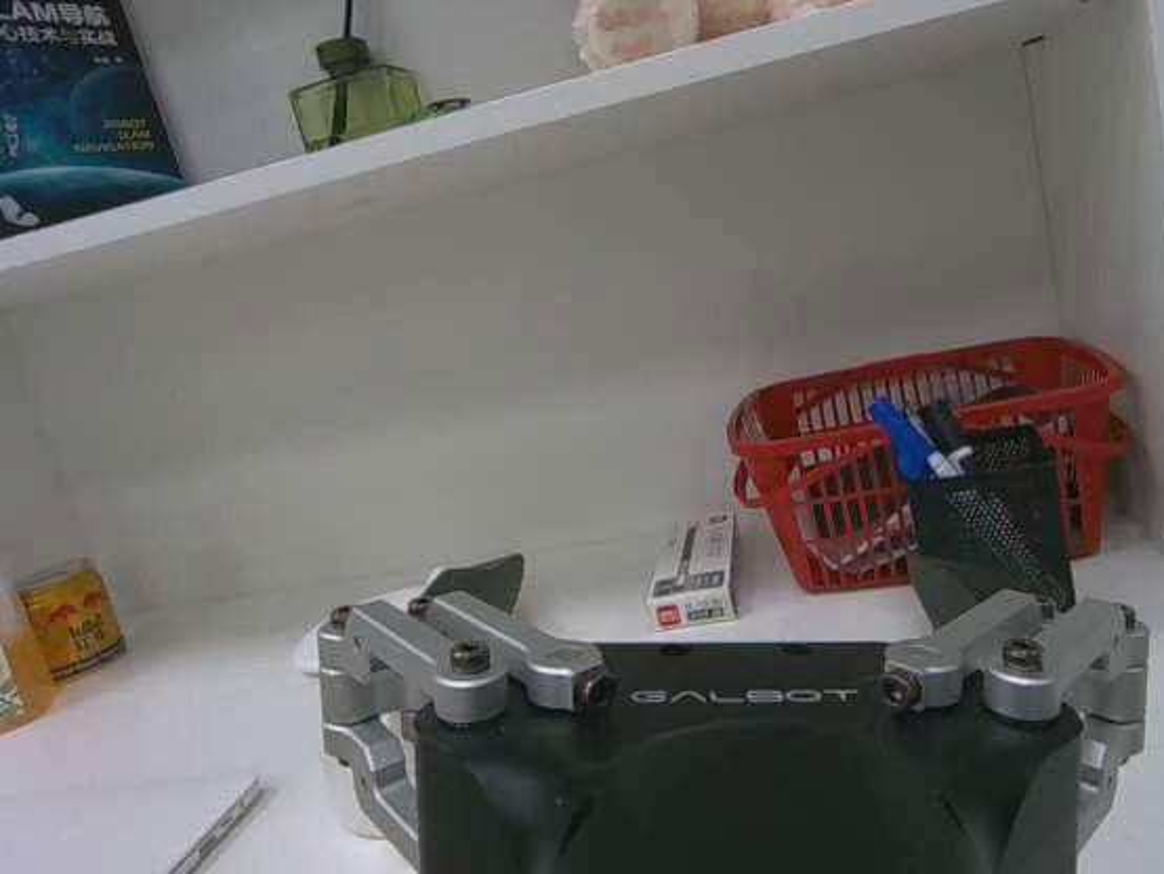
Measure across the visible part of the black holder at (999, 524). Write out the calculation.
Actual size ≈ 6.9 cm
Edge pixels: (913, 536), (1059, 516)
Size in pixels = √((1059 - 913)² + (536 - 516)²) = 147 px
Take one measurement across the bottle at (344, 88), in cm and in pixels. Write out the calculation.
Actual size ≈ 9.3 cm
Edge pixels: (293, 103), (406, 71)
Size in pixels = √((406 - 293)² + (103 - 71)²) = 117 px
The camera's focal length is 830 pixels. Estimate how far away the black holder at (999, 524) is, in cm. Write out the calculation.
Distance = focal length · actual size / size in pixels = 830 · 6.9 / 147 = 39.0 cm
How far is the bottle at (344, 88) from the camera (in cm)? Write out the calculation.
Distance = focal length · actual size / size in pixels = 830 · 9.3 / 117 = 66.0 cm
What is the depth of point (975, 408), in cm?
47.6
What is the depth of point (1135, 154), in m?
0.420
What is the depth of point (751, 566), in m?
0.608
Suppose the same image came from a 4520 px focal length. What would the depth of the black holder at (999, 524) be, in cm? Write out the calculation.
Distance = focal length · actual size / size in pixels = 4520 · 6.9 / 147 = 212.2 cm
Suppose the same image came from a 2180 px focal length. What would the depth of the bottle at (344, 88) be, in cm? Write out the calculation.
Distance = focal length · actual size / size in pixels = 2180 · 9.3 / 117 = 173.3 cm
